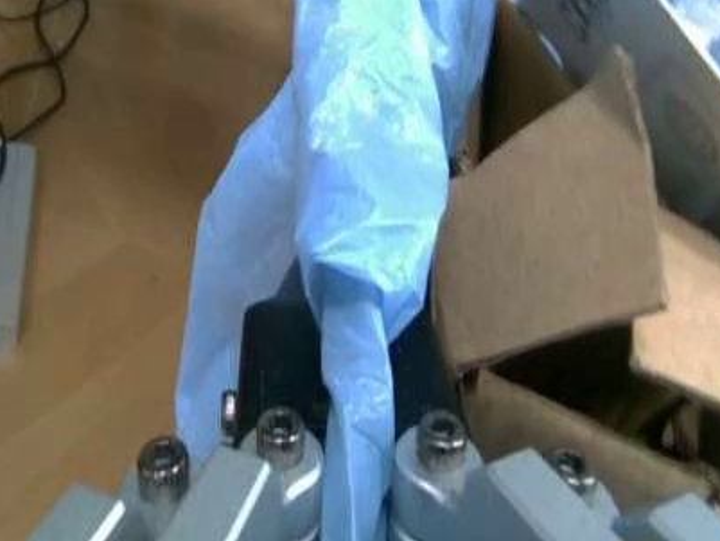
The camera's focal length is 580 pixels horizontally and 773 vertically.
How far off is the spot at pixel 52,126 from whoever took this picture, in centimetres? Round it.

Close to 96 centimetres.

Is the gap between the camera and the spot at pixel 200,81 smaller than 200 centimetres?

Yes

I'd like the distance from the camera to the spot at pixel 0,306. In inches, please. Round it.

Estimated at 30 inches.

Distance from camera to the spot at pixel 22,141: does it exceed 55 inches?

No

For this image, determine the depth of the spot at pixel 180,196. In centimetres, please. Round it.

Somewhere near 102 centimetres.

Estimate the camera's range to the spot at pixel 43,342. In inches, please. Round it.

Somewhere near 32 inches.

